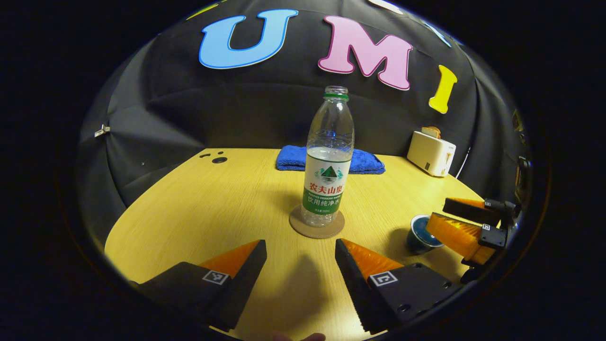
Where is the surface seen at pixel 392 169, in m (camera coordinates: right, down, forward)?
(0.314, -0.017, 0.494)

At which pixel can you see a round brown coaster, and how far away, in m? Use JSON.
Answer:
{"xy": [315, 231], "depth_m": 0.224}

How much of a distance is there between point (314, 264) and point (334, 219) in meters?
0.096

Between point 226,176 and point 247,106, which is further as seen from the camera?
point 247,106

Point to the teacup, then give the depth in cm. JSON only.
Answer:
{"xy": [418, 235], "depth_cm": 14.9}

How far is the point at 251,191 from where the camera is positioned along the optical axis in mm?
318

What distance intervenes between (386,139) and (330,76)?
368mm

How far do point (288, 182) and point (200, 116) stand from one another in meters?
0.439

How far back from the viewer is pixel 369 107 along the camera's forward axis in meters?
0.467

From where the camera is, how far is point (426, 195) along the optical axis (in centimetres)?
33.6

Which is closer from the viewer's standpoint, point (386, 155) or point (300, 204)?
point (300, 204)

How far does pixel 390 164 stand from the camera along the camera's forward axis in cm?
53.4

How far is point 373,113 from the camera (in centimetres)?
48.3

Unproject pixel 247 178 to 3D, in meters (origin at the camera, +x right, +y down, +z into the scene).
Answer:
(-0.147, 0.015, 0.368)

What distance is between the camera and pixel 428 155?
1.550 feet

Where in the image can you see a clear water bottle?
[329, 161]

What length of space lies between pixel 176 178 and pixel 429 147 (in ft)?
2.938

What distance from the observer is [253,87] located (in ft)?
1.287

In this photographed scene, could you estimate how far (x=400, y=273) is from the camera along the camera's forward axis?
0.064m
